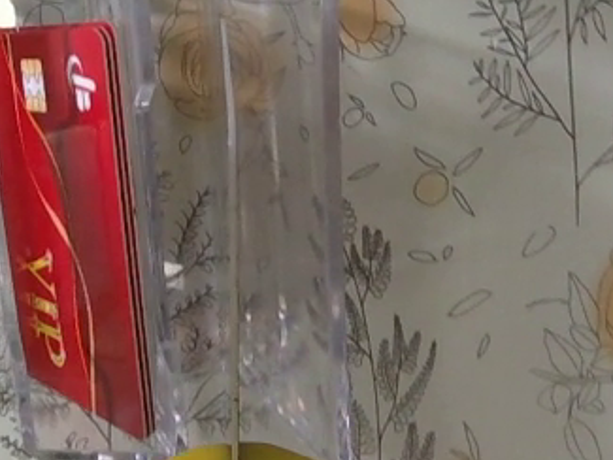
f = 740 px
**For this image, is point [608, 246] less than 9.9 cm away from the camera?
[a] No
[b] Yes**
a

